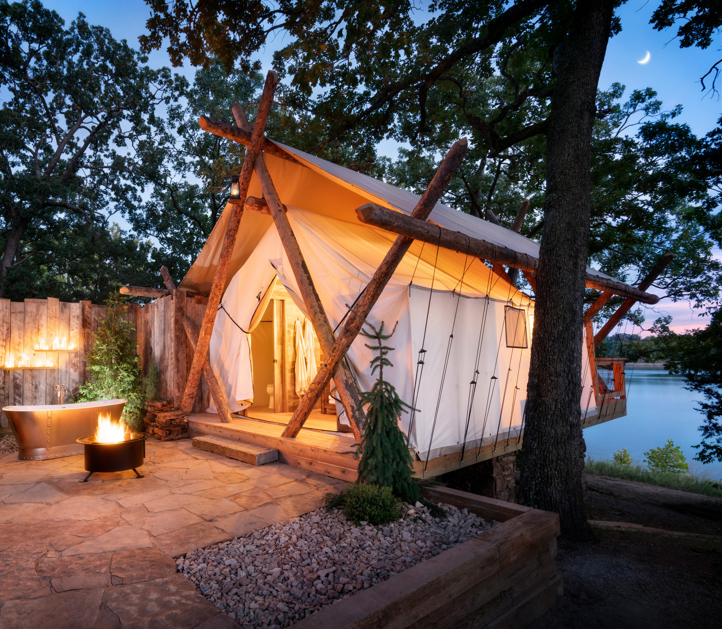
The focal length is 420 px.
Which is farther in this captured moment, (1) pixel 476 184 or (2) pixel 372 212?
(1) pixel 476 184

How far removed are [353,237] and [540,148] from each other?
4.29 meters

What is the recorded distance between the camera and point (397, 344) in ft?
12.8

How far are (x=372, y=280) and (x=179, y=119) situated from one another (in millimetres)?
11841

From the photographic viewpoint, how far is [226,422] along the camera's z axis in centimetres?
565

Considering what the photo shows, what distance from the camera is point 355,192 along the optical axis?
4.78 meters

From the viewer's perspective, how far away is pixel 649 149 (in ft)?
21.2

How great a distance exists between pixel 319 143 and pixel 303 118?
52 centimetres

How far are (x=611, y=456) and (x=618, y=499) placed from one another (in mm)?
15259

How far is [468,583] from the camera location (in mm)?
2002

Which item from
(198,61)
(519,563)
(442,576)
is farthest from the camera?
(198,61)

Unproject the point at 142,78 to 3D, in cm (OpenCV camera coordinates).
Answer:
(-621, -670, 1192)

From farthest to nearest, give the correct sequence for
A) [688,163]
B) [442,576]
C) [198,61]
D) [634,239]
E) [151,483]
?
[634,239]
[688,163]
[198,61]
[151,483]
[442,576]

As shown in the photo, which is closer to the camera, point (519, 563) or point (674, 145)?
point (519, 563)

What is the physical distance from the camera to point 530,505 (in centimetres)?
368

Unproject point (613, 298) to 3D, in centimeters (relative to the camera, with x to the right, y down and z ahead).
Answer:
(514, -32, 853)

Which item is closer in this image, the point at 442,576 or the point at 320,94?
the point at 442,576

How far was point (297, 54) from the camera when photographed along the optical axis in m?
6.15

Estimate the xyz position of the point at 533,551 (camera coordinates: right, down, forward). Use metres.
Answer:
(1.00, 1.38, 2.43)

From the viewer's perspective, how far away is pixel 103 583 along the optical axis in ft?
6.98

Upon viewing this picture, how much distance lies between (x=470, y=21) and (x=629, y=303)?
459 centimetres

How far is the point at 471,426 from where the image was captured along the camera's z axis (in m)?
4.49

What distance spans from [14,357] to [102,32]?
10317mm
